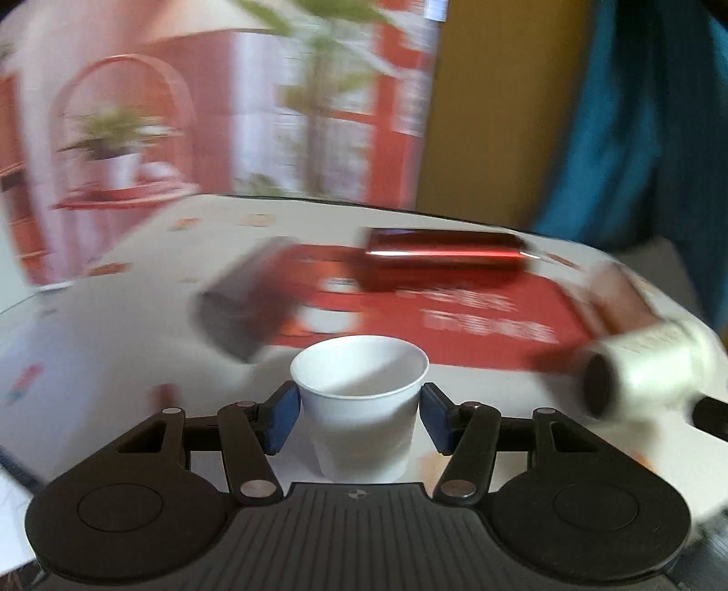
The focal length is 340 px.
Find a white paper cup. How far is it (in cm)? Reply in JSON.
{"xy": [360, 384], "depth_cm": 17.5}
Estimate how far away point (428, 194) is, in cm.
70.9
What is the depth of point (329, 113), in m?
0.62
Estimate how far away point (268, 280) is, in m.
0.26
